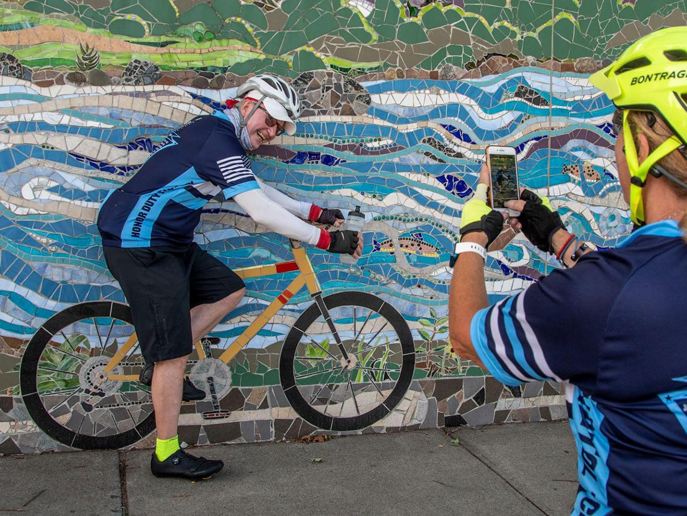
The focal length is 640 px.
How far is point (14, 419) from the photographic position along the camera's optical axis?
3.88 meters

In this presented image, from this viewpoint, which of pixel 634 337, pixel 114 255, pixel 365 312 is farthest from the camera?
pixel 365 312

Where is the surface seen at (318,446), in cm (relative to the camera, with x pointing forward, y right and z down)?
(423, -17, 123)

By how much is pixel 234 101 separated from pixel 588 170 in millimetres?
2645

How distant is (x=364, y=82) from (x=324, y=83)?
264mm

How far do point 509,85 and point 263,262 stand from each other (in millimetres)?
2117

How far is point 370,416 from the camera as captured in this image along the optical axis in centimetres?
444

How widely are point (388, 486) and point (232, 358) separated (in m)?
1.27

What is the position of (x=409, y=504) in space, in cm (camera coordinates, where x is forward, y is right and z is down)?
(349, 36, 134)

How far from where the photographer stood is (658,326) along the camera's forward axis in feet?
4.28

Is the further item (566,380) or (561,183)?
(561,183)

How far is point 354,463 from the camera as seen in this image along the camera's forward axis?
3988 millimetres

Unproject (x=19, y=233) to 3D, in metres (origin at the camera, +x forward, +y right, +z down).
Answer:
(3.82, -1.91, -0.14)

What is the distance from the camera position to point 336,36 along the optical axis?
4149 millimetres

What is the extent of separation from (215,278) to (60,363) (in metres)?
1.08

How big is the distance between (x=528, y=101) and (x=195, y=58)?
2.31m

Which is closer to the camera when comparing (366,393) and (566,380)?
(566,380)

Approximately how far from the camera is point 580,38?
4.61 metres

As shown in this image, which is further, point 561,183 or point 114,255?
point 561,183

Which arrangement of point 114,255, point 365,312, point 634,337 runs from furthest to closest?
point 365,312 > point 114,255 > point 634,337

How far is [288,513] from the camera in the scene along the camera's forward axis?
11.1ft

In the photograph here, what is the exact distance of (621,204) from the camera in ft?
16.0

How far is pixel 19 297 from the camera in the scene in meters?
3.86
